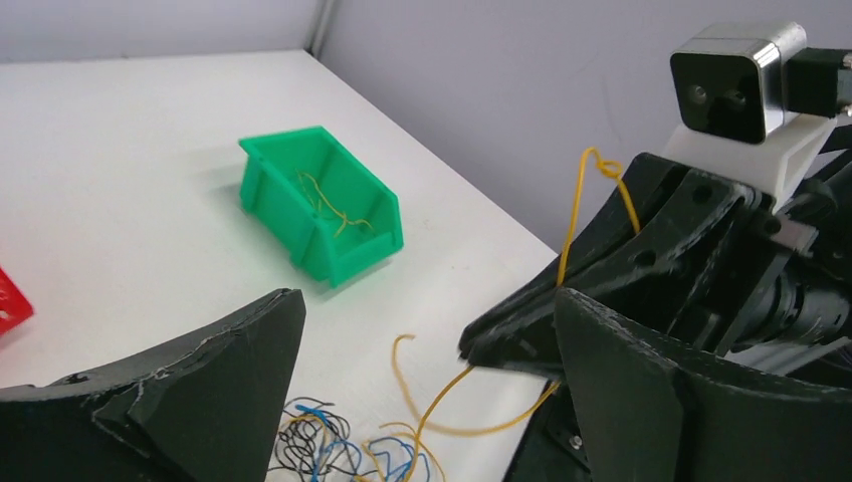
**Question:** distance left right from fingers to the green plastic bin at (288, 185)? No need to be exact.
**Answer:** Just about 15 centimetres left.

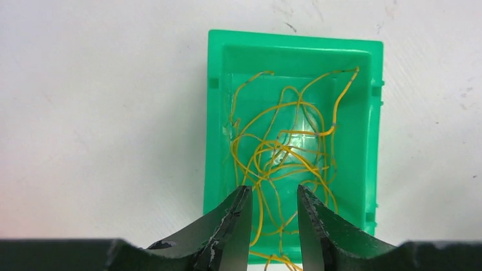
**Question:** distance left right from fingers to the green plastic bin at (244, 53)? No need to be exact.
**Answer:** Just about 2 centimetres left.

